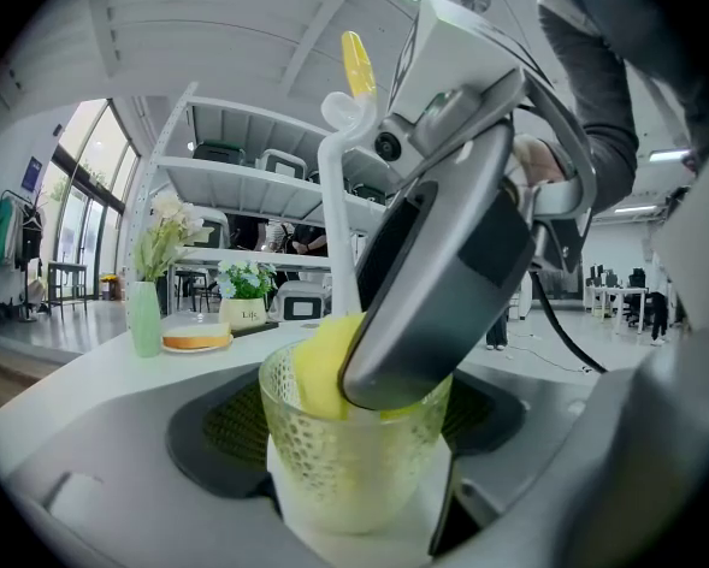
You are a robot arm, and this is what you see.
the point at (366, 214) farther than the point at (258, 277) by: 87.1 centimeters
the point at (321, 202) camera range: 113.9 centimeters
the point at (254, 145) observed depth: 99.7 centimeters
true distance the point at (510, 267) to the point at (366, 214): 137.3 centimeters
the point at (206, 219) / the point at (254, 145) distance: 72.8 centimeters
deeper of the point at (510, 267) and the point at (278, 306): the point at (278, 306)
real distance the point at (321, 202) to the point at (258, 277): 87.3 centimeters
